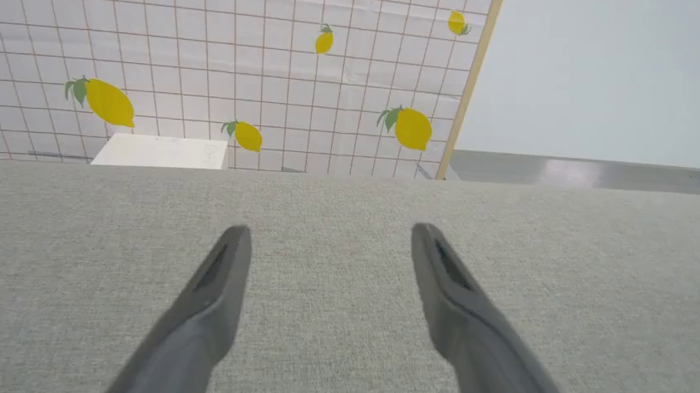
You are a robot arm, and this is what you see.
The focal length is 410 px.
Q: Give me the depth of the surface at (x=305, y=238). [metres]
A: Roughly 0.245 metres
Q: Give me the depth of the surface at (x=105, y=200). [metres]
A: Roughly 0.248 metres
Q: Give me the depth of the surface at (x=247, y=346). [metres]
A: Roughly 0.173 metres
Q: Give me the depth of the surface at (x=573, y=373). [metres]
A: Roughly 0.193 metres
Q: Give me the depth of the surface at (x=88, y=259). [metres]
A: Roughly 0.200 metres
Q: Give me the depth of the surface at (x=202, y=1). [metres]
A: Roughly 0.630 metres
